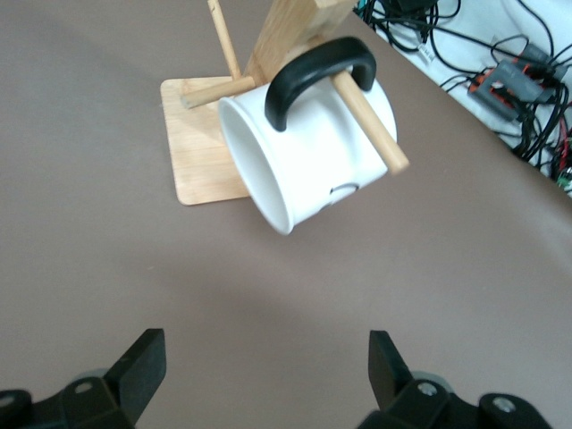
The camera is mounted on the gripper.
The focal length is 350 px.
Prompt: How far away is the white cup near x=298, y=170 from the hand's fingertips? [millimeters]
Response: 93mm.

